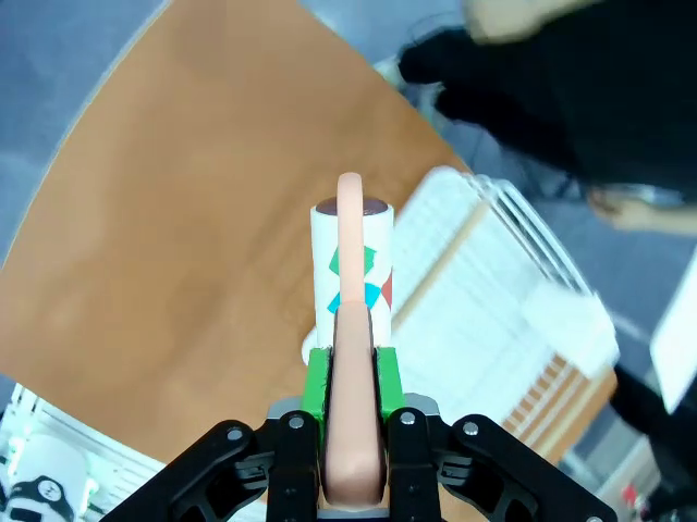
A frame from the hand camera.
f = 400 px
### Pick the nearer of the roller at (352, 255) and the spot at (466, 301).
the roller at (352, 255)

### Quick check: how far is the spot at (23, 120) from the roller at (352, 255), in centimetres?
127.7 centimetres

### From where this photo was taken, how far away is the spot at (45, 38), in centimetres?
79.4 centimetres

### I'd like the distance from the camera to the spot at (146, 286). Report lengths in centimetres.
41.2 centimetres

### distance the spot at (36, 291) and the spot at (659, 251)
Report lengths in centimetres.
296.1 centimetres

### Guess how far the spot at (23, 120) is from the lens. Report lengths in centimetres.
84.4 centimetres

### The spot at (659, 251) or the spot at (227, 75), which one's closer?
the spot at (227, 75)

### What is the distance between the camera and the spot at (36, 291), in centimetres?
36.4 centimetres

